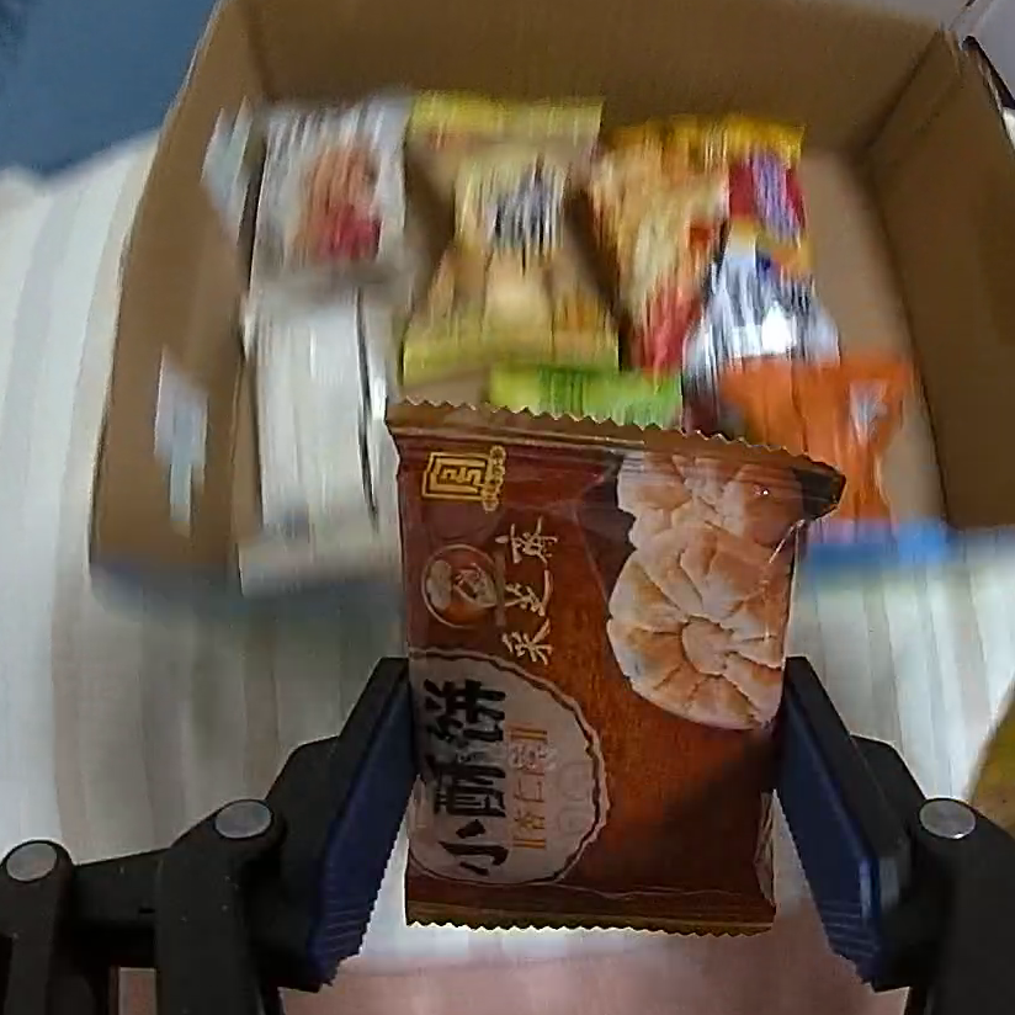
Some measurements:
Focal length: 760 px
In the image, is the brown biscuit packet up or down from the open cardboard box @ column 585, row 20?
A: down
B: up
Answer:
A
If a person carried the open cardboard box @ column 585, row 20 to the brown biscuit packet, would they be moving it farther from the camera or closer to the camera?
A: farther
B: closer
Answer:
B
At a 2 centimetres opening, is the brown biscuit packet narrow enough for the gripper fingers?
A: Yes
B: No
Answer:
B
